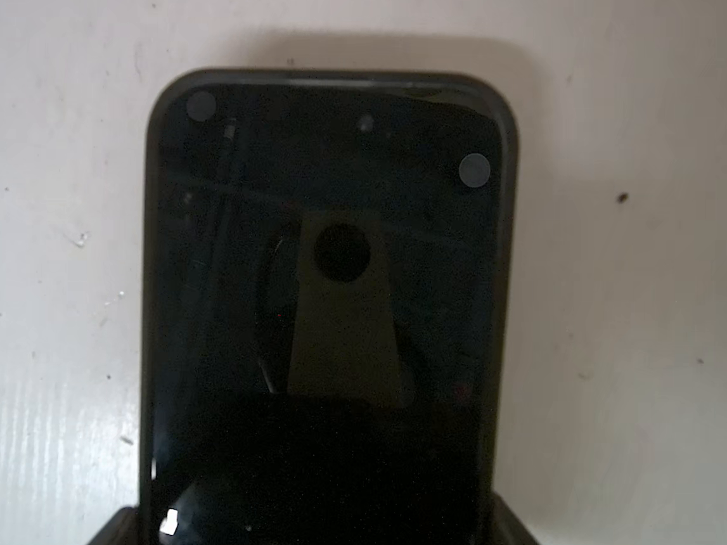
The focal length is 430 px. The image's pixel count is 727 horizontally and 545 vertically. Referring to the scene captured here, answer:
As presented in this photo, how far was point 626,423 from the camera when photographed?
11.6 cm

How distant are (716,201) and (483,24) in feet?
0.217

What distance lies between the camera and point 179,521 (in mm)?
85

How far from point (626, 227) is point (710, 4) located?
0.157 ft

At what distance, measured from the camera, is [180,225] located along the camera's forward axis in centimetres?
8.4

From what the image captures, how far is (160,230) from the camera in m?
0.084

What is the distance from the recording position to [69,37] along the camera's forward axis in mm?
100

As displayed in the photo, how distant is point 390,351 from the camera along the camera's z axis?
87 mm

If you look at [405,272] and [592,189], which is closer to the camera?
[405,272]

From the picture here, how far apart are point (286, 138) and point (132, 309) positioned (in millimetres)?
61

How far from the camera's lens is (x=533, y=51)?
0.107 meters

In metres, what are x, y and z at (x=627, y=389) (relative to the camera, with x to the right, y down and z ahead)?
(0.064, 0.027, 0.115)

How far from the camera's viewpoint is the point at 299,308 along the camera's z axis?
0.086 m

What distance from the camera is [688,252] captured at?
0.112 m

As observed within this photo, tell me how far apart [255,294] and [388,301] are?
0.027 meters

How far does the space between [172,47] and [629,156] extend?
11.2cm

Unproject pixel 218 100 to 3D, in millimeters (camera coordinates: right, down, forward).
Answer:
(-30, -33, 84)

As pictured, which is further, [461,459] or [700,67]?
[700,67]

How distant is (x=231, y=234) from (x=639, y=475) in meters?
0.115

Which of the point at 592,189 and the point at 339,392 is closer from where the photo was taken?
the point at 339,392

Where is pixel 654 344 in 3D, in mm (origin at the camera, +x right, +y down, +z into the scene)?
(69, 17, 114)
